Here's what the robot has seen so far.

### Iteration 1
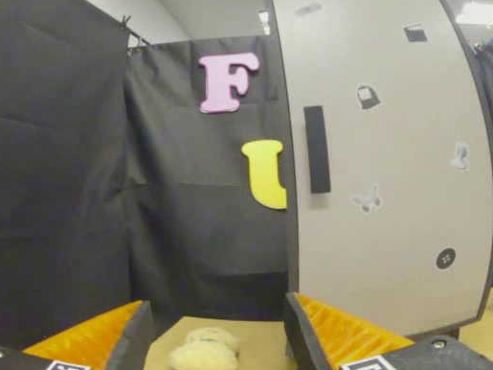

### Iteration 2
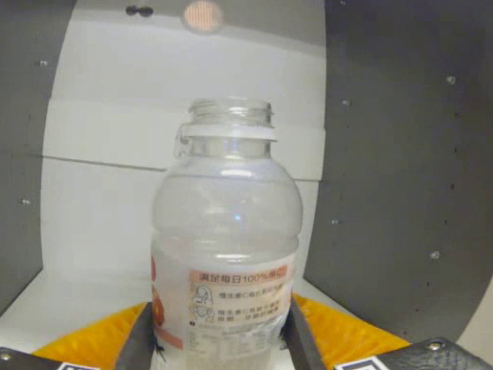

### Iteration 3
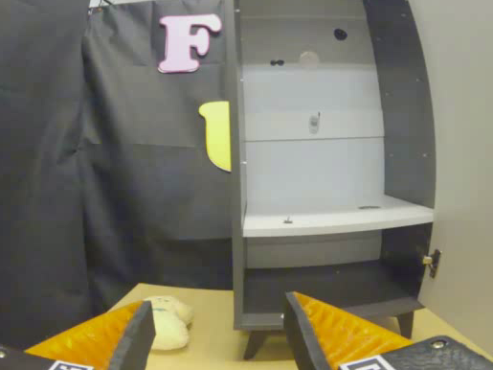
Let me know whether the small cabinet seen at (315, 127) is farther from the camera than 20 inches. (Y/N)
Y.
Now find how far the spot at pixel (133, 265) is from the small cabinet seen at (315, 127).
Roughly 37.7 inches.
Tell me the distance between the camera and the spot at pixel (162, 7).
Roughly 48.8 inches.
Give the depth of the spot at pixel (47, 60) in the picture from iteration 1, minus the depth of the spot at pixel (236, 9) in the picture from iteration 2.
18.7 inches.
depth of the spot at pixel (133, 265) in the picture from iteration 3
Roughly 47.0 inches.
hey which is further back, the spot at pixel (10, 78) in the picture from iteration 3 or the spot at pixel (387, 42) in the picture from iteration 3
The spot at pixel (10, 78) in the picture from iteration 3.
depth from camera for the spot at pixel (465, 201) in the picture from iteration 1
Roughly 17.0 inches.
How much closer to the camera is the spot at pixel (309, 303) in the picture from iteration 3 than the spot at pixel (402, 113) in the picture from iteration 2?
5.4 inches.
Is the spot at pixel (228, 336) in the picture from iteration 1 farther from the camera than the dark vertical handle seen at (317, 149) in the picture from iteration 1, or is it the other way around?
The spot at pixel (228, 336) in the picture from iteration 1.
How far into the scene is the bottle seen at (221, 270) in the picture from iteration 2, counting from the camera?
Roughly 3.9 inches.
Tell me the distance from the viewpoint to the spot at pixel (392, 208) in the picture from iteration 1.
Roughly 18.6 inches.
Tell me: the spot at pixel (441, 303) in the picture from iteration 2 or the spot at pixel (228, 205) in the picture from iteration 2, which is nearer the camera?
The spot at pixel (228, 205) in the picture from iteration 2.
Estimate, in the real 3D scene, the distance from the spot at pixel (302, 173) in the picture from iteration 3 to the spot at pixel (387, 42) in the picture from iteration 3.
Roughly 17.5 inches.
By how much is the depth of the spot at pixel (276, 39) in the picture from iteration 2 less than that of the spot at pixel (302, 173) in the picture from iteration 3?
15.6 inches.
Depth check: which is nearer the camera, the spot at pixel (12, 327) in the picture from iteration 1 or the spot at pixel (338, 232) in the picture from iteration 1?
The spot at pixel (338, 232) in the picture from iteration 1.
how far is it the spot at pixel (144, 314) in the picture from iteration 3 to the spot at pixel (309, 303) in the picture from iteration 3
Roughly 3.1 inches.
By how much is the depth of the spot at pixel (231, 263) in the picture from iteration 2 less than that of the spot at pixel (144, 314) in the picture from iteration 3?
1.1 inches.
